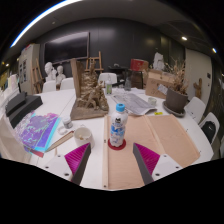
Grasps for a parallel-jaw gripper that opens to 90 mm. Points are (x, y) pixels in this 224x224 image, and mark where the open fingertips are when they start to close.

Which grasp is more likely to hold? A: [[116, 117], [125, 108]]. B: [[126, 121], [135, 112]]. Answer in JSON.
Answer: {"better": "A", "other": "misses"}

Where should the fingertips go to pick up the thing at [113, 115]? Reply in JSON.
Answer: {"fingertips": [[110, 112], [129, 115]]}

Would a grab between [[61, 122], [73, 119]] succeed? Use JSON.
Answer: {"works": true}

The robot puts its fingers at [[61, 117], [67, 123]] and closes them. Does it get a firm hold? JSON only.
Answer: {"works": false, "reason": "finger_hits_object"}

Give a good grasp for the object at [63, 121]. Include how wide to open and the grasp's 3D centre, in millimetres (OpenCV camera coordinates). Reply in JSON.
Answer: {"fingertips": [[61, 125], [72, 119]], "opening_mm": 82, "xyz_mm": [-276, 67, 477]}

